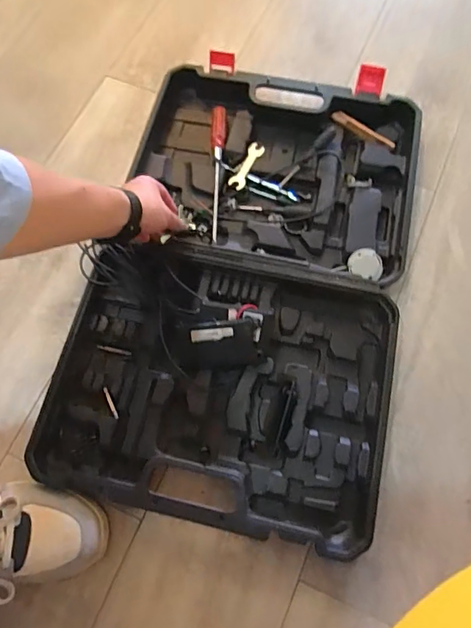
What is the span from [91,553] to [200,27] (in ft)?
2.803

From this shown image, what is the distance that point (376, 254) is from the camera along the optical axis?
0.638m

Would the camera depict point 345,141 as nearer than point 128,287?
No

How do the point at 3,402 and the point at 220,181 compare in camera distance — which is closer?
the point at 3,402

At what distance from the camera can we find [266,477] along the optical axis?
0.561 metres

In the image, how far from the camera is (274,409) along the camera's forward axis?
593mm

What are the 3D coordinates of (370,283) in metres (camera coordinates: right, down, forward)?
(0.180, -0.041, 0.611)

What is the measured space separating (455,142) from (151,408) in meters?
0.625

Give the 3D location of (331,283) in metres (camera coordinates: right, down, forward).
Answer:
(0.129, -0.041, 0.614)

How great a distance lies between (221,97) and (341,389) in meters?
0.515

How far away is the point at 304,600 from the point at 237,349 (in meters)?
0.303

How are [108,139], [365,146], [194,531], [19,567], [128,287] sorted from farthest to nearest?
1. [108,139]
2. [365,146]
3. [128,287]
4. [194,531]
5. [19,567]

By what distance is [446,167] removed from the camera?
0.717m

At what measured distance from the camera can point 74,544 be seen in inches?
20.40

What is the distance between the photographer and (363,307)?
2.021 ft

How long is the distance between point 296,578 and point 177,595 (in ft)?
0.465

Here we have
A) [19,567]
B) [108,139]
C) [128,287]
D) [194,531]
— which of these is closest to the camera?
[19,567]

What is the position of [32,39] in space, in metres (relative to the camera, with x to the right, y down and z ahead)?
(-0.373, -0.504, 0.837)

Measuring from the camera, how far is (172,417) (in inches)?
23.22

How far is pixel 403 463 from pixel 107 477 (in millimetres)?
366

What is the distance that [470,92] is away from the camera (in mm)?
757

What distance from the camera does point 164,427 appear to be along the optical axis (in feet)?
1.921
